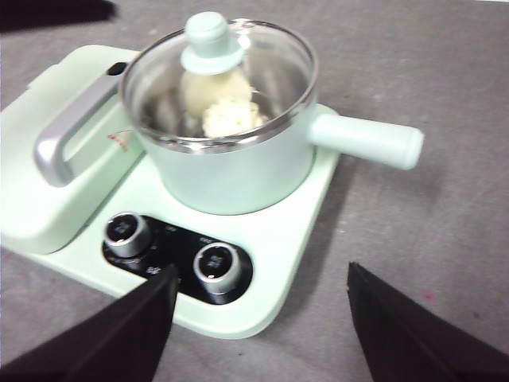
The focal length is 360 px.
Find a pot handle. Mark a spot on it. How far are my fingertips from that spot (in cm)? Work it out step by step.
Where the fingertips would meet: at (263, 276), depth ≈ 12.3 cm
Pot handle: at (387, 143), depth ≈ 26.1 cm
Ahead = object depth − fingertip depth = 26.1 − 12.3 = 13.8 cm
Right of the fingertips ≈ 9.1 cm
Down from the fingertips ≈ -6.3 cm
Straight-line distance = √(ahead² + right² + down²) = √(13.8² + 9.1² + (-6.3)²) = 17.7 cm
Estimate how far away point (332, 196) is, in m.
0.381
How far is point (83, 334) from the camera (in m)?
0.079
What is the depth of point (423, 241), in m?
0.337
